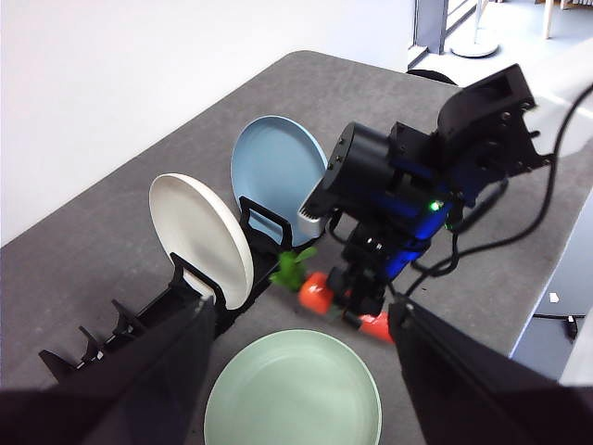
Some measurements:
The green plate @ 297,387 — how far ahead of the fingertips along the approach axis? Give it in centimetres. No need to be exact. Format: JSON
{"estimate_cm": 30}
